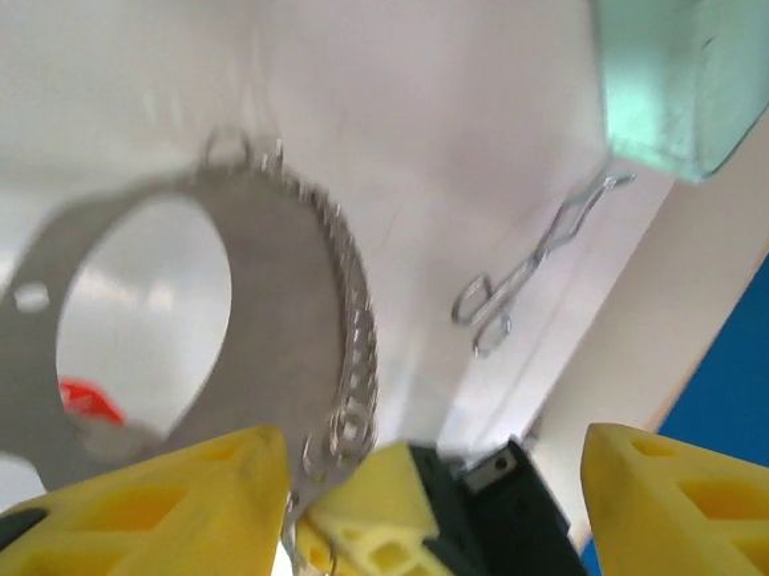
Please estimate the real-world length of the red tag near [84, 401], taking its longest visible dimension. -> Roughly 3 centimeters
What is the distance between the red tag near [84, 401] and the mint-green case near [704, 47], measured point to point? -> Roughly 42 centimeters
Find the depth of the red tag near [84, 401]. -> Roughly 25 centimeters
